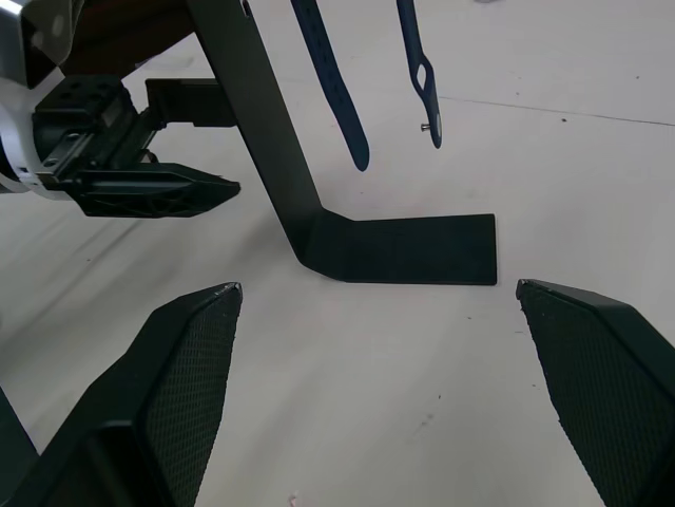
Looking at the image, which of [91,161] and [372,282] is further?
[372,282]

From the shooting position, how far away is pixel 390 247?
0.868 ft

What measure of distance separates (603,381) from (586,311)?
1.2cm

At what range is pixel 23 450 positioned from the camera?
0.230 metres

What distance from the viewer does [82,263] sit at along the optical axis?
13.55 inches

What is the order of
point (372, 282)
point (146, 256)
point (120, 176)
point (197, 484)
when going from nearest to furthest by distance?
1. point (197, 484)
2. point (120, 176)
3. point (372, 282)
4. point (146, 256)

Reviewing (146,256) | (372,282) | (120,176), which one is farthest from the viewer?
(146,256)

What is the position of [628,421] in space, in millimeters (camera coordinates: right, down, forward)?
(46, 27, 65)

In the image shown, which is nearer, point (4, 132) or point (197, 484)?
point (197, 484)

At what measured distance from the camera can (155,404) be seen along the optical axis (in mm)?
59

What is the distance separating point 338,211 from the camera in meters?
0.299

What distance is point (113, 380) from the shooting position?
0.061m

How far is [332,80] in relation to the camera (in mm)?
185

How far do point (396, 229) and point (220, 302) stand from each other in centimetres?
19.8

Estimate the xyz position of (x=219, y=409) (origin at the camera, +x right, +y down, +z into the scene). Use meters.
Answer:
(-0.025, 0.032, 0.085)

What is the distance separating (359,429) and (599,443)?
137mm

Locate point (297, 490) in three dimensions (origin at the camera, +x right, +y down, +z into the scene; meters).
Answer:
(-0.019, 0.106, 0.184)

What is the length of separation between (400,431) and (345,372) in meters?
0.043

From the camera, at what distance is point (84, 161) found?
195mm

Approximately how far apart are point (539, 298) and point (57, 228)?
0.438m

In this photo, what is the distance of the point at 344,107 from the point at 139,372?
0.161 m

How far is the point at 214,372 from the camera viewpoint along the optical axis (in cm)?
8.3

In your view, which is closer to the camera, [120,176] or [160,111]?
[120,176]
